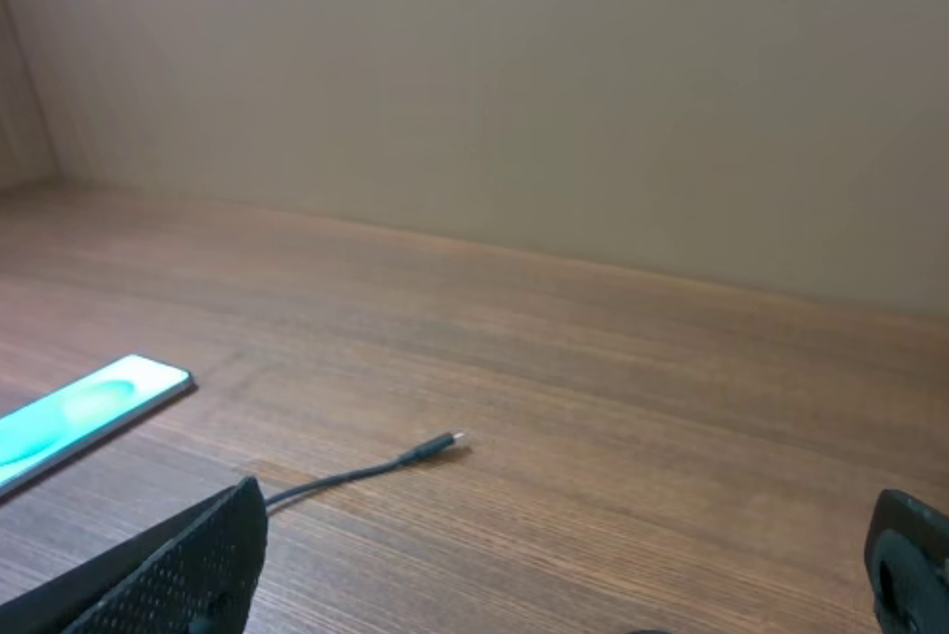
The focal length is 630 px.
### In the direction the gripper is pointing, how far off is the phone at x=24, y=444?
22.0 cm.

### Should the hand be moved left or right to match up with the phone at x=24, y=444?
Left.

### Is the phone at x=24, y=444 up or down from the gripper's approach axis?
Down.

